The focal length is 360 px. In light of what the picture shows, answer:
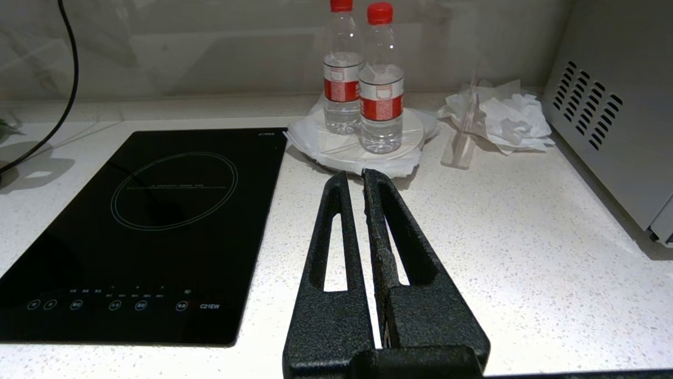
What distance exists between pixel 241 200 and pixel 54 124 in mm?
523

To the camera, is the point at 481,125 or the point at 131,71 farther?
the point at 131,71

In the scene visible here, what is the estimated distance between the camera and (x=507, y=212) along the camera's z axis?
490 millimetres

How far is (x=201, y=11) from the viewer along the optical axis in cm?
61.7

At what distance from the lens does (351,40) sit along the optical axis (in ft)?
1.741

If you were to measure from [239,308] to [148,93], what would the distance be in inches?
21.34

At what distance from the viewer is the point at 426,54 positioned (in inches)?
25.70

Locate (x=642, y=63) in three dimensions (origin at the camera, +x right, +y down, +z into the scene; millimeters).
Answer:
(365, -151, 427)

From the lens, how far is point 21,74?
2.291 feet

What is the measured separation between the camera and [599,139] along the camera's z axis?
500 mm

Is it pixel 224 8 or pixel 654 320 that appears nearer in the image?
pixel 654 320

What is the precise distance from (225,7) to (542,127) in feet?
1.896

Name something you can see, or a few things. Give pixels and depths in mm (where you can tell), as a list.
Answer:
- clear stand (465, 140)
- white plate (353, 151): 563 mm

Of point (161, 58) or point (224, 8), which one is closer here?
point (224, 8)

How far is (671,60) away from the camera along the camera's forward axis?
392 mm

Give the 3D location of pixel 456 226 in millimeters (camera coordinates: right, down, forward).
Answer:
(157, 49, 472)

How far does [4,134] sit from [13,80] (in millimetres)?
111

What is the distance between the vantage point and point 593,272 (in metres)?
0.410
